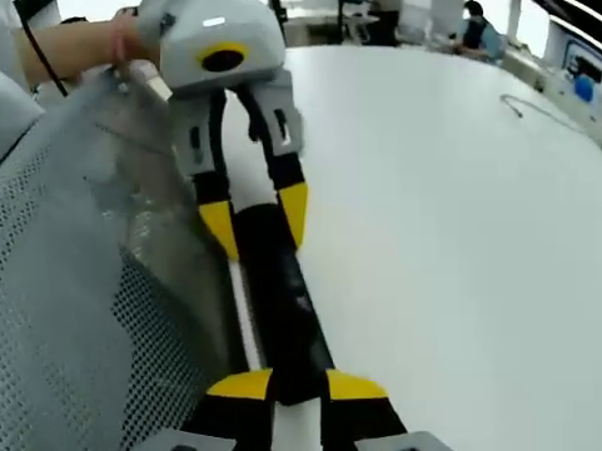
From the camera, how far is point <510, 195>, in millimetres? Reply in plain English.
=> The estimated depth of point <510, 195> from the camera is 239 millimetres.
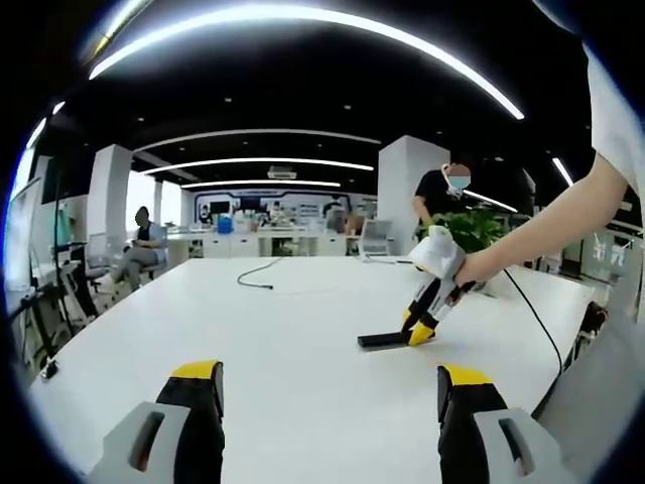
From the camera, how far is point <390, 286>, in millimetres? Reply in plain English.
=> The estimated depth of point <390, 286> from the camera is 685 millimetres.
